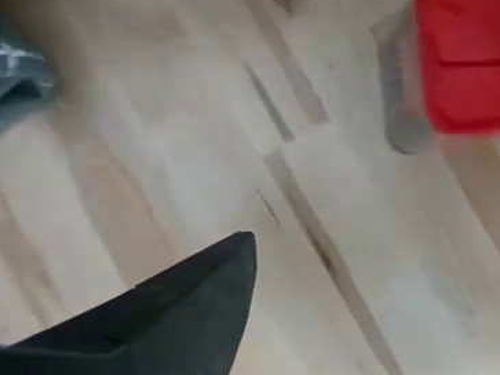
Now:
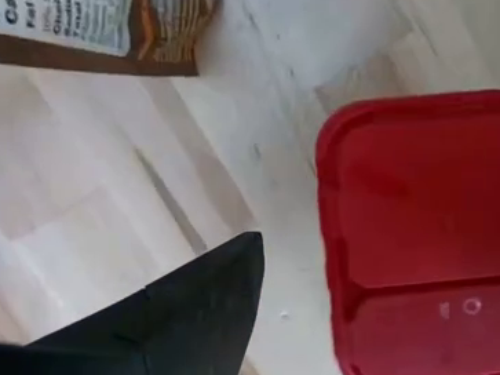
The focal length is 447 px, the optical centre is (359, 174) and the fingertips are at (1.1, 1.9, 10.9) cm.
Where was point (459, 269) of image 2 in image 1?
[493, 54]
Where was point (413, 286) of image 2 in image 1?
[471, 62]
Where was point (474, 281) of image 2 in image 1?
out of view
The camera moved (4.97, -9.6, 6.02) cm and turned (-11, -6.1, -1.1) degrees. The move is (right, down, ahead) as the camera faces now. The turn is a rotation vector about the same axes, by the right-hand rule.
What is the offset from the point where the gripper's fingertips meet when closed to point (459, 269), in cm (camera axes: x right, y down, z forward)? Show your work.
In image 1: (493, 54)
Lens distortion: small
Corrected for the turn = (493, 54) rotated by (11, 6.1, 1.1) degrees = (563, -48)
Parallax in y = -48 - 269 = -317 px
Pixels from centre = -48 - 174 = -222 px
Depth = (focal length · move down - pixels from centre · move ahead) / parallax = (447 · (-9.6) - (-222) · 6.02) / (-317) = (-4291.2 - (-1336.44)) / (-317) = -2954.76 / (-317) = 9.3 cm
Right of the camera = (x - centre x) · depth / focal length = (459 - 359) · 9.3 / 447 = 2.1 cm
Down from the camera = (y - centre y) · depth / focal length = (269 - 174) · 9.3 / 447 = 2.0 cm
From the fingertips = (right, down, depth) - fingertips = (2.1, 2.0, 9.3) - (1.1, 1.9, 10.9) = (1.0, 0.1, -1.6) cm
Between the fingers? yes
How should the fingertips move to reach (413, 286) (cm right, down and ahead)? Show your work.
In image 1: (471, 62)
Lens distortion: small
Corrected for the turn = (471, 62) rotated by (11, 6.1, 1.1) degrees = (537, -38)
Parallax in y = -38 - 286 = -324 px
Pixels from centre = -38 - 174 = -212 px
Depth = (focal length · move down - pixels from centre · move ahead) / parallax = (447 · (-9.6) - (-212) · 6.02) / (-324) = (-4291.2 - (-1276.24)) / (-324) = -3014.96 / (-324) = 9.3 cm
Right of the camera = (x - centre x) · depth / focal length = (413 - 359) · 9.3 / 447 = 1.1 cm
Down from the camera = (y - centre y) · depth / focal length = (286 - 174) · 9.3 / 447 = 2.3 cm
From the fingertips = (right, down, depth) - fingertips = (1.1, 2.3, 9.3) - (1.1, 1.9, 10.9) = (0.0, 0.4, -1.6) cm
Between the fingers? yes
